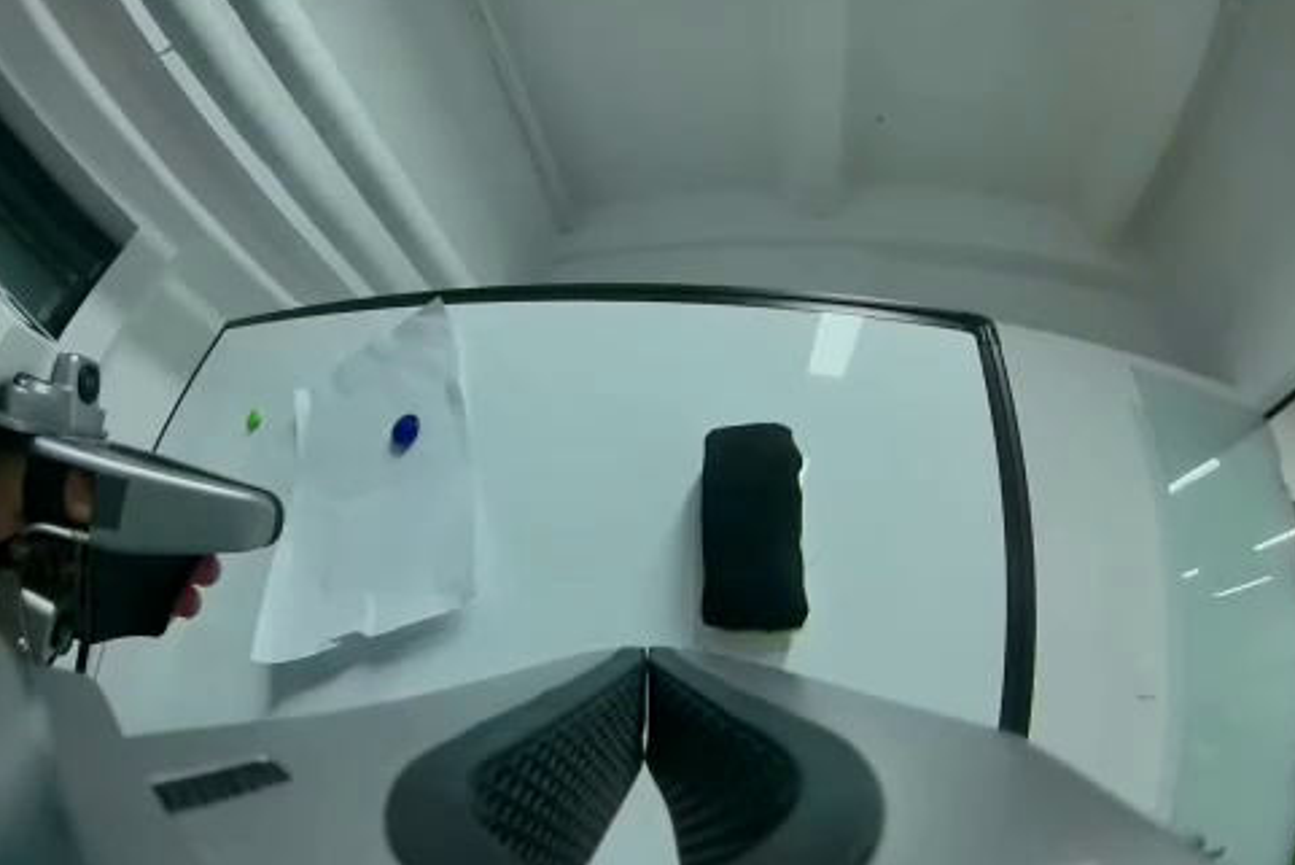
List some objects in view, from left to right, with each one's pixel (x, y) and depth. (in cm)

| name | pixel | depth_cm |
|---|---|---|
| white paper sheet | [380, 521] | 28.8 |
| whiteboard | [590, 419] | 29.8 |
| black eraser | [749, 489] | 21.0 |

